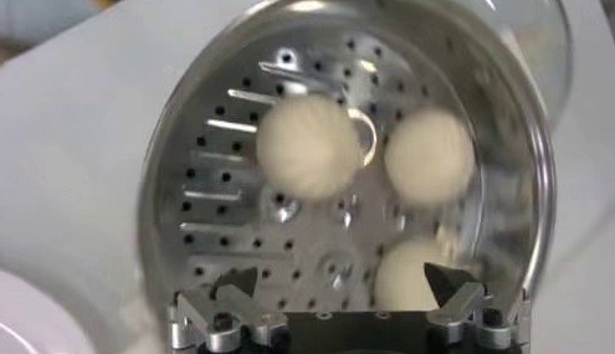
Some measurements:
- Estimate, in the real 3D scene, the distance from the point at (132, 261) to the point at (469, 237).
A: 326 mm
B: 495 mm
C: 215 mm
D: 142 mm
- A
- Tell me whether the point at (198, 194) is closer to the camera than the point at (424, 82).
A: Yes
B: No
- A
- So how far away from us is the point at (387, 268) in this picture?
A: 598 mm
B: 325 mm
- B
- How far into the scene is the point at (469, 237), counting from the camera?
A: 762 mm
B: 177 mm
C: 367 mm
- C
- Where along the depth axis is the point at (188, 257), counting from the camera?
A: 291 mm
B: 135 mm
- A
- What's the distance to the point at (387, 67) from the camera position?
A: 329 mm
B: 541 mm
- A
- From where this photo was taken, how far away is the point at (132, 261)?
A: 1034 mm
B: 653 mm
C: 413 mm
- C
